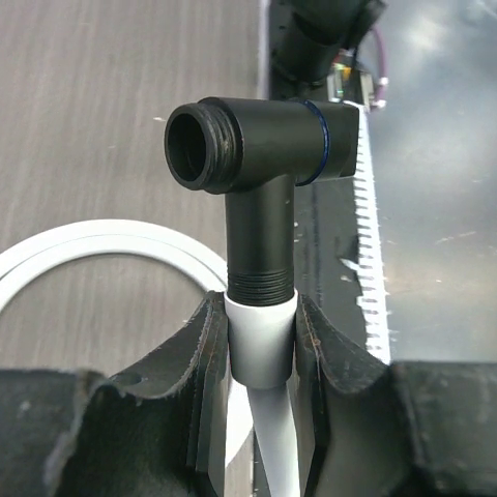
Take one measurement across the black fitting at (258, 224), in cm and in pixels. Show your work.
Real size: about 5.5 cm
Endpoints: (256, 306), (262, 101)
Size in the image = sqrt((262 - 256)^2 + (306 - 101)^2) = 205 px
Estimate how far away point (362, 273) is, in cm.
38.9
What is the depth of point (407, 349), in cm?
37.7
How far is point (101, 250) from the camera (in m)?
0.317
